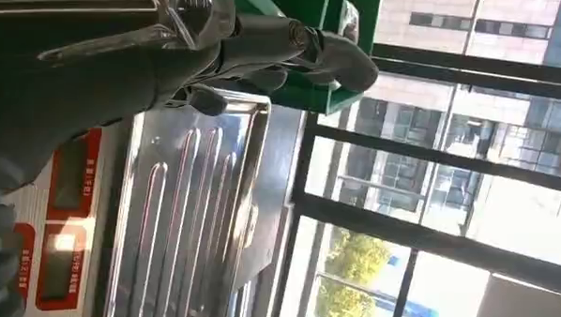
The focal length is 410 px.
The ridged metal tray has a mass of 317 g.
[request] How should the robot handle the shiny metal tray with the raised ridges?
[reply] Avoid pressing or knocking it, and set things down on it gently.
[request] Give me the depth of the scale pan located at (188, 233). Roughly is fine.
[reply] approximately 0.4 m
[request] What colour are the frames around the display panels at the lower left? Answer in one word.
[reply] Red
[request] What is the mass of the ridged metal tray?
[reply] The ridged metal tray has a mass of 317 g.
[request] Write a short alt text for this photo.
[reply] A tilted view of a black robotic hand above a ridged metal tray, beside large windows that look out on buildings and a tree.
